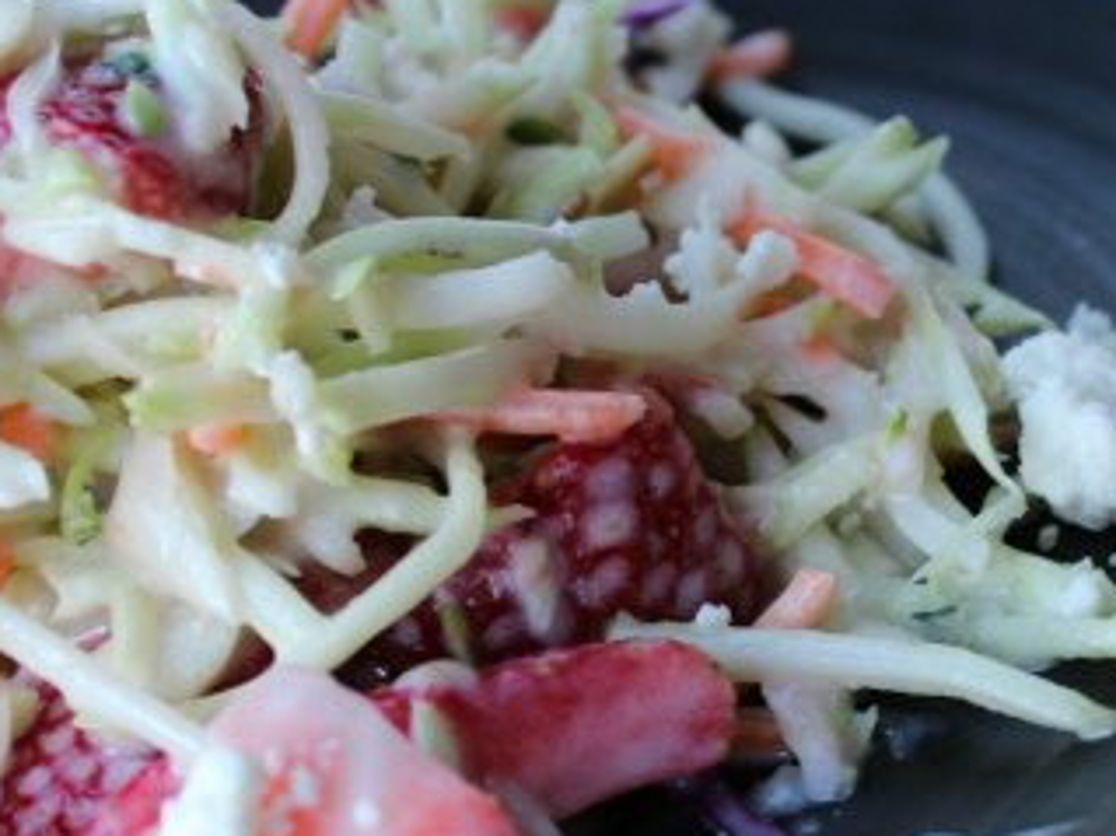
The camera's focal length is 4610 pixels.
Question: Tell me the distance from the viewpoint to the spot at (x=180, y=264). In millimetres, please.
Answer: About 359 millimetres

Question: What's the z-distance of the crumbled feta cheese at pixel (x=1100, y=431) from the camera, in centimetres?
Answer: About 37.2 centimetres

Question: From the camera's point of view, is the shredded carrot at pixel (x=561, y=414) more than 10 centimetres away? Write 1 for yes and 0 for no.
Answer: 1

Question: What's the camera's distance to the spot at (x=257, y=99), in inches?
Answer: About 14.6 inches

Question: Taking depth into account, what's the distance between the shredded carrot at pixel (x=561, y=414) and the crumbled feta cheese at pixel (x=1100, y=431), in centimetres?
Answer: About 4.4 centimetres

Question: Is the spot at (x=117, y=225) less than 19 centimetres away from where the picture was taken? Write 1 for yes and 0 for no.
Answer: 0

